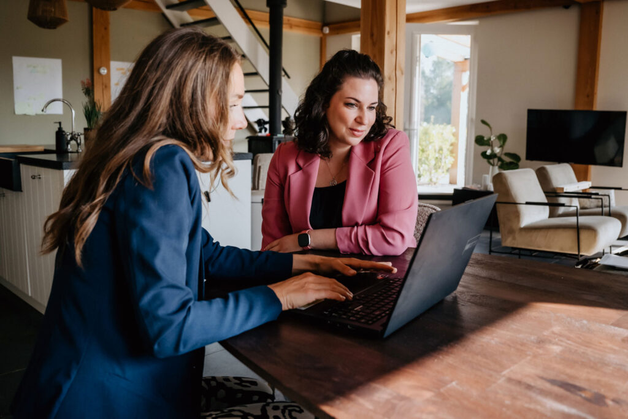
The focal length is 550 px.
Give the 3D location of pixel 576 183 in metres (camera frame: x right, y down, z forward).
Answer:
(2.55, -0.26, 5.34)

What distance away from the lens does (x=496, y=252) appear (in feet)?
17.0

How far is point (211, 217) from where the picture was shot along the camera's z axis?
3.57 metres

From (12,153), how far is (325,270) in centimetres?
427

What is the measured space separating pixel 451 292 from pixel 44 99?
23.1 feet

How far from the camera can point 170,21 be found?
778 cm

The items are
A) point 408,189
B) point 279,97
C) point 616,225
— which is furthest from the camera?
point 279,97

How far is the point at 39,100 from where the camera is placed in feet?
22.8

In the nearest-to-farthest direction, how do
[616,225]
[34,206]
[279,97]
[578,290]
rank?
1. [578,290]
2. [34,206]
3. [616,225]
4. [279,97]

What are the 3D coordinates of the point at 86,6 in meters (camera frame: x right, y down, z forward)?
(-2.98, -2.66, 7.19)

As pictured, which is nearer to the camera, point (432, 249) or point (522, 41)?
point (432, 249)

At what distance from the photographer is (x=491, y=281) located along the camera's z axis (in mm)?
1353

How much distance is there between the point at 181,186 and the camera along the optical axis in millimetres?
925

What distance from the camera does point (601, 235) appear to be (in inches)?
169

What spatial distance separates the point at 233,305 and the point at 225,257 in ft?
1.32

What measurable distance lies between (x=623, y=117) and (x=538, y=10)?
1872mm

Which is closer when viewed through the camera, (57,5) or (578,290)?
(578,290)

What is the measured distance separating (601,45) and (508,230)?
3.20m

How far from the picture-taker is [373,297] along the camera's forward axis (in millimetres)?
1155

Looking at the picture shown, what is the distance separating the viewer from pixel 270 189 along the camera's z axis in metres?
1.95

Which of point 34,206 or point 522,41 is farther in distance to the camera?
point 522,41

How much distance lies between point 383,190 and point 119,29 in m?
6.83

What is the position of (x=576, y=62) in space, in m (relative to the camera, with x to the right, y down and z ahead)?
(3.18, -1.78, 6.64)
